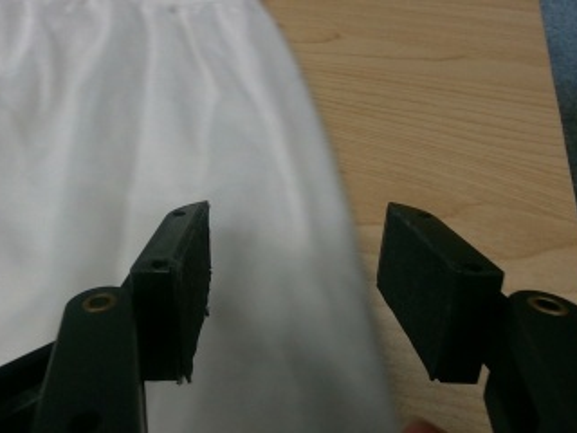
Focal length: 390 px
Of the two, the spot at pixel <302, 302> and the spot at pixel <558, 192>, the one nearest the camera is the spot at pixel <302, 302>.
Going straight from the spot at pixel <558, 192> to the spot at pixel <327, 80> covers 10.8 cm.
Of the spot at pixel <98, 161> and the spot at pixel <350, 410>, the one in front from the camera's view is the spot at pixel <350, 410>.
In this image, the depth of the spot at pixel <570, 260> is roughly 14.5 cm.
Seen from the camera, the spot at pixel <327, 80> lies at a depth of 19.2 cm.
